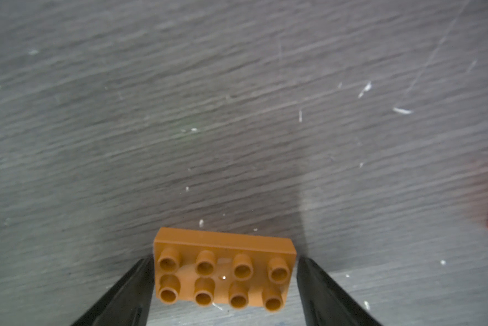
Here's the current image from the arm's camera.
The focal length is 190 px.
Give me the fingertip distance to the brown lego brick @ (223,275).
Answer:
11 millimeters
